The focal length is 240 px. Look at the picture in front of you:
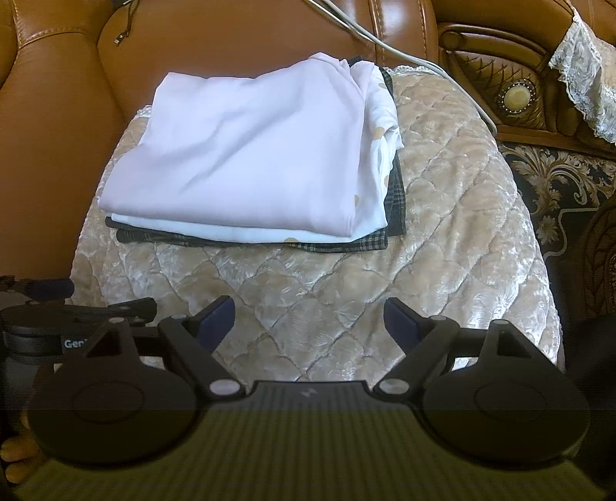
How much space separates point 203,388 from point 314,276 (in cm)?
13.5

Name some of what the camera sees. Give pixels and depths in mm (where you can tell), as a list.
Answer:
- pale cable (404,58)
- white dotted cloth (379,169): 172 mm

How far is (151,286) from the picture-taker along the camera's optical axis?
7.78 inches

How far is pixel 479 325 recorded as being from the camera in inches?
4.96

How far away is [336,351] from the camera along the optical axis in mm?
160

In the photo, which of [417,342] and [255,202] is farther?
[255,202]

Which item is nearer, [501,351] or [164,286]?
[501,351]

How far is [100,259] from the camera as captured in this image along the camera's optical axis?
0.208 metres

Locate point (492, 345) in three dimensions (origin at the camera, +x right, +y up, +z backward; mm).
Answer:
(62, -35, -66)

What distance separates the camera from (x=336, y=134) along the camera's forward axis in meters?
0.185

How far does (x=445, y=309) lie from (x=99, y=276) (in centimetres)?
30.7

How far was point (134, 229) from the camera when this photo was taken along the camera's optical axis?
0.203m

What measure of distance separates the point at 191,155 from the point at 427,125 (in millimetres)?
222

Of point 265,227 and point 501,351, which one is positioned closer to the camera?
point 501,351

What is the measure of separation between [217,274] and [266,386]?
154 mm

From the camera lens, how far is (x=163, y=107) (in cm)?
22.6

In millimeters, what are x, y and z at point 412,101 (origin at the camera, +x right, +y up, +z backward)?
(117, 157, -241)

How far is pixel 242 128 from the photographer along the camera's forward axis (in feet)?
0.676
